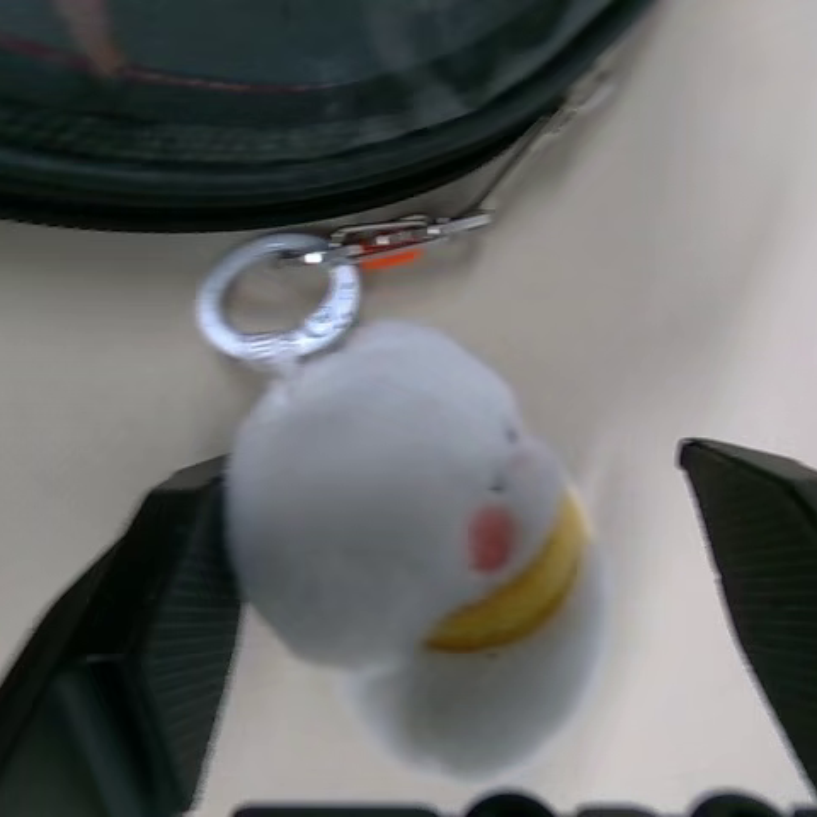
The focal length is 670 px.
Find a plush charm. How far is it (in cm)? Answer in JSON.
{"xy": [414, 530], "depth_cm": 8.0}
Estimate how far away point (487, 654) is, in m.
0.088
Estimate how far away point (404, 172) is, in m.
0.100
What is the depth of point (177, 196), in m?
0.084
